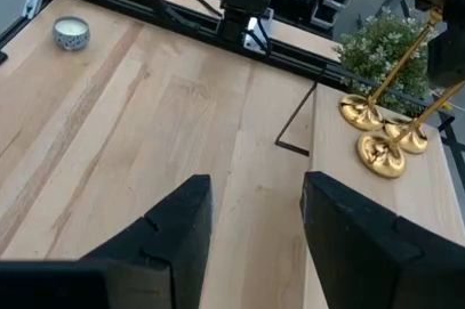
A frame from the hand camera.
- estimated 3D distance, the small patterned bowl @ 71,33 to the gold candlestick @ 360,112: 48.8 centimeters
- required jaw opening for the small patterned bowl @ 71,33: 6.0 centimeters
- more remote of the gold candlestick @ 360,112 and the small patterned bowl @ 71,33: The small patterned bowl
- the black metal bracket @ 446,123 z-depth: 56.0 centimeters
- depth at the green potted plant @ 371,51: 61.6 centimeters
